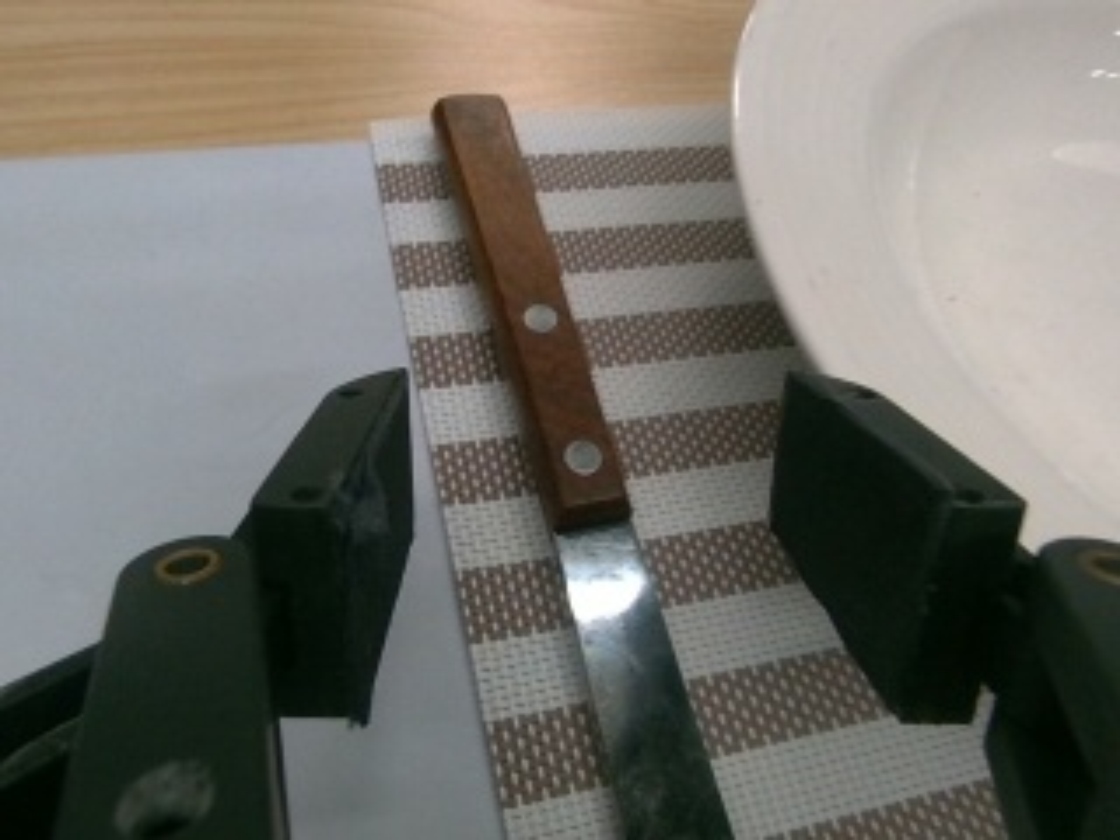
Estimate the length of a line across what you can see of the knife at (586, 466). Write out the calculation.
Real span ≈ 1.3 cm
Edges: (536, 482), (616, 458)
Span in the image = √((616 - 536)² + (482 - 458)²) = 84 px
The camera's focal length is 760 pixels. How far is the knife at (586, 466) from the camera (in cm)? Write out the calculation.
Depth = focal length × real span / span in the image = 760 × 1.3 / 84 = 11.8 cm
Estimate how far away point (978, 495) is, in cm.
6.8
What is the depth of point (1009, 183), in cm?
16.9
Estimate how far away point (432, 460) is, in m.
0.13
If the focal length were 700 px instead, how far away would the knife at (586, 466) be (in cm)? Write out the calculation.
Depth = focal length × real span / span in the image = 700 × 1.3 / 84 = 10.8 cm
